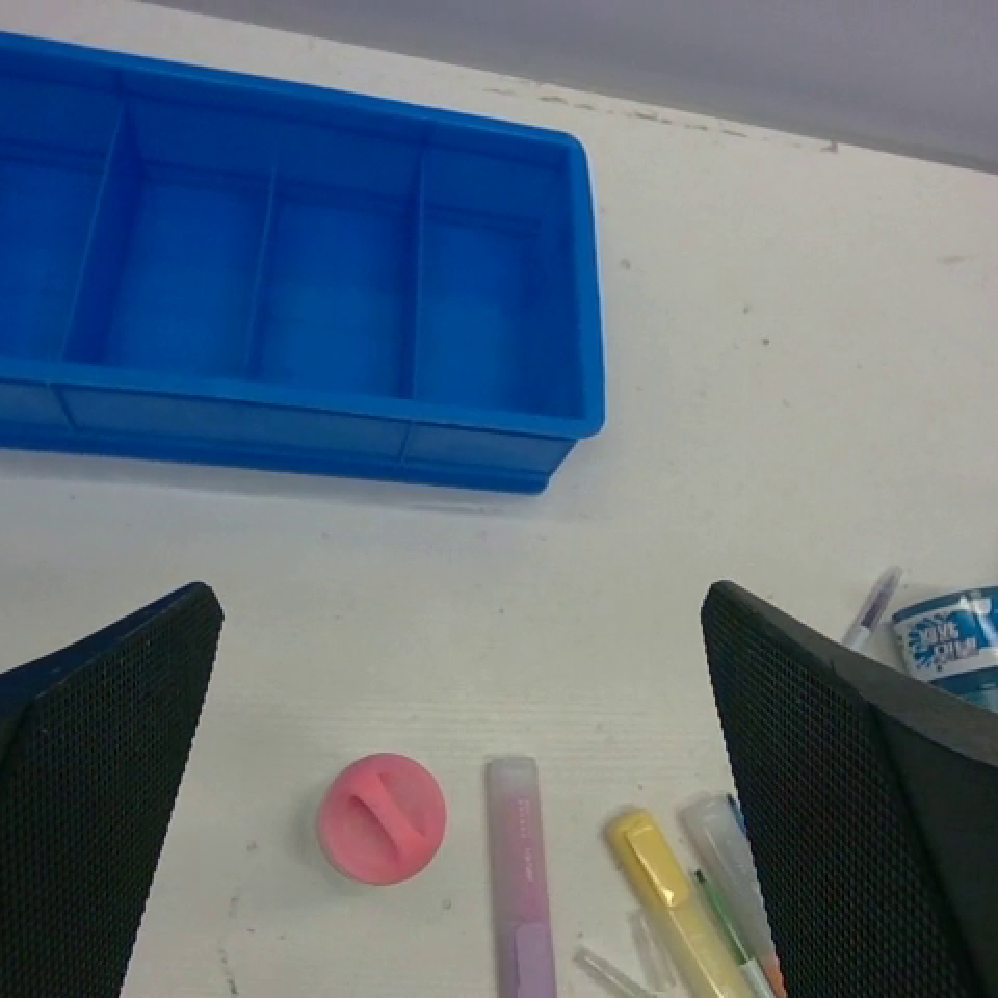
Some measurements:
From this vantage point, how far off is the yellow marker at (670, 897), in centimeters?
Estimated at 38 centimeters.
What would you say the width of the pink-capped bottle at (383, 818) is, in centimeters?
4 centimeters
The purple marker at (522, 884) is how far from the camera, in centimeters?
Roughly 37 centimeters.
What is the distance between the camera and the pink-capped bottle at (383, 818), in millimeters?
The pink-capped bottle at (383, 818) sits about 258 millimeters away.
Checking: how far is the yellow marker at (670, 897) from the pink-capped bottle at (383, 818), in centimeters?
~19 centimeters
